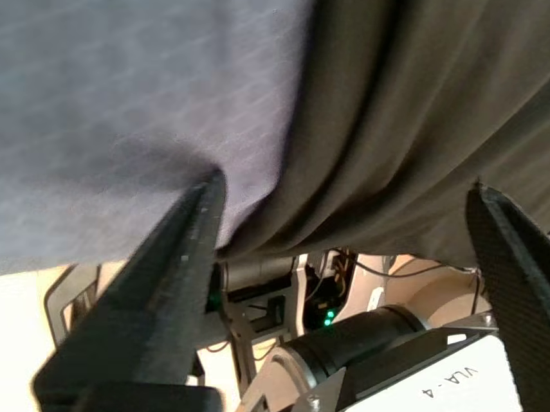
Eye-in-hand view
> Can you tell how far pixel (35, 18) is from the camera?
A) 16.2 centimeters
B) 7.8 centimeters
B) 7.8 centimeters
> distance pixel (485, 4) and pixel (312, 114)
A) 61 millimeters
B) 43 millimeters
A) 61 millimeters
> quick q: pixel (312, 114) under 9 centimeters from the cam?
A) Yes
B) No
B) No
